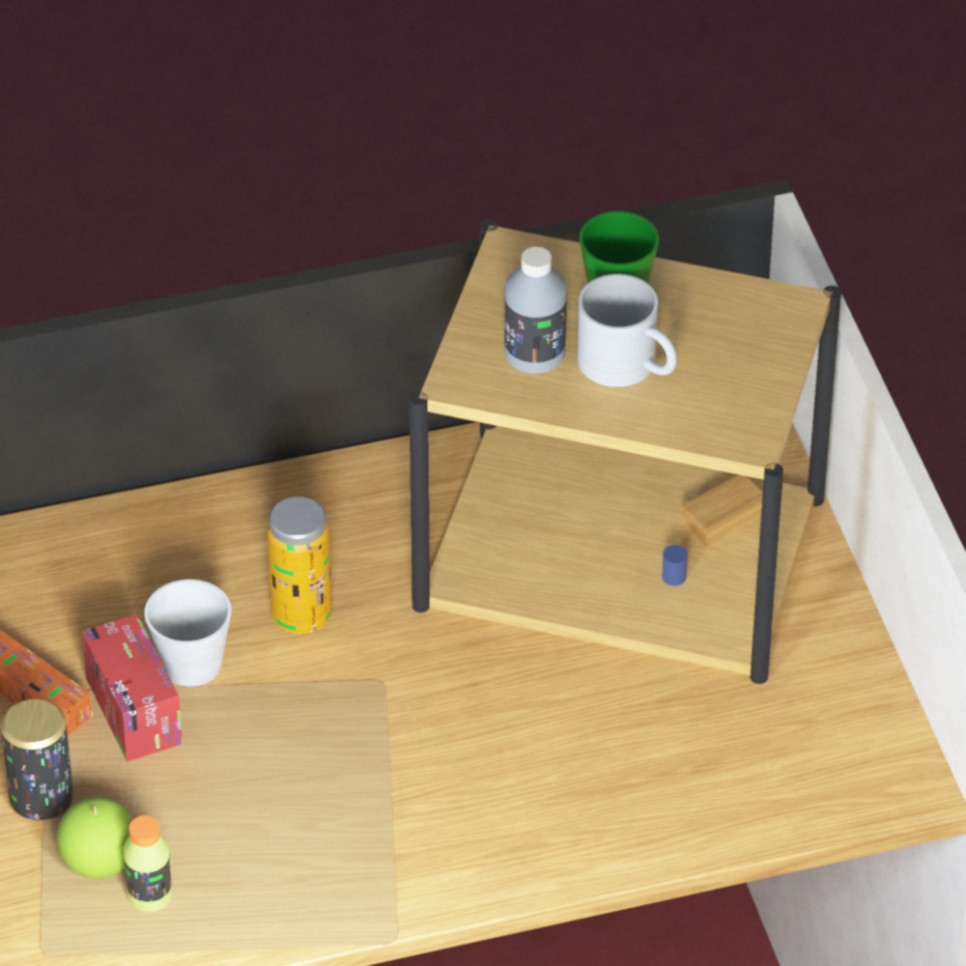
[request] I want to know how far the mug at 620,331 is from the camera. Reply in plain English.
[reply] Maybe 4.5 metres.
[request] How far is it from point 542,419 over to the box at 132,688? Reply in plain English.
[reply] roughly 0.5 metres
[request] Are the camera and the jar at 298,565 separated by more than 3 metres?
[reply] Yes.
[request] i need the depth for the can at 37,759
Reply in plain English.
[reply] Roughly 4.5 metres from the viewpoint.
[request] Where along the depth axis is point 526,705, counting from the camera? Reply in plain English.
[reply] Depth: 4.7 metres.
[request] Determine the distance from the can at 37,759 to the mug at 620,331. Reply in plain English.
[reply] About 0.7 metres, straight-line.
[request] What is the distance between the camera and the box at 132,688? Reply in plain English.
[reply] It's 4.6 metres away.
